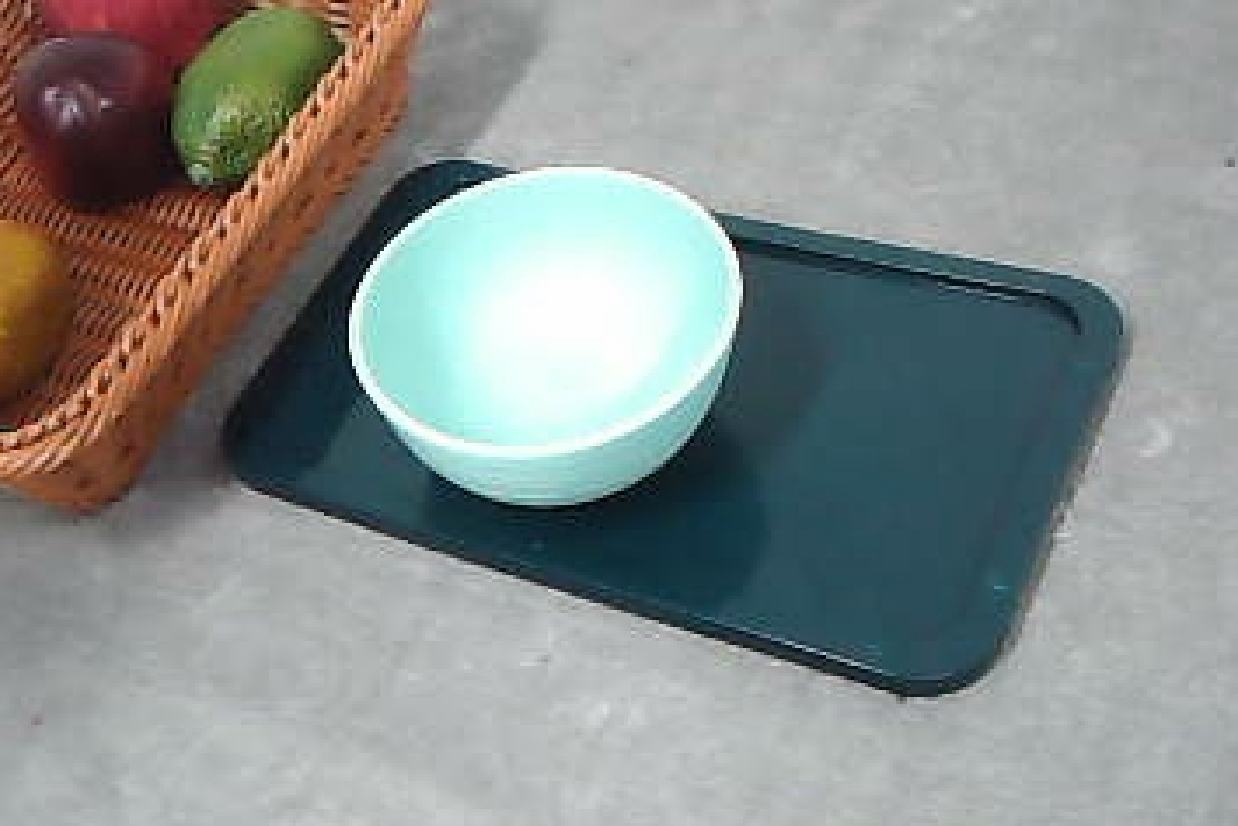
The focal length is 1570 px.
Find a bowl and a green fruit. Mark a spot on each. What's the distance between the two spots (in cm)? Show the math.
Bowl: pixel (549, 322), depth ≈ 51.7 cm
Green fruit: pixel (263, 64), depth ≈ 56.6 cm
Difference across the image ≈ 14.2 cm
Depth difference = 56.6 − 51.7 = 4.9 cm
Distance = √(difference across the image² + depth difference²) = √(14.2² + 4.9²) = 15.0 cm
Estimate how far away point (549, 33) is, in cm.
64.3
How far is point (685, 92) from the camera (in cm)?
60.8
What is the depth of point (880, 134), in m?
0.573
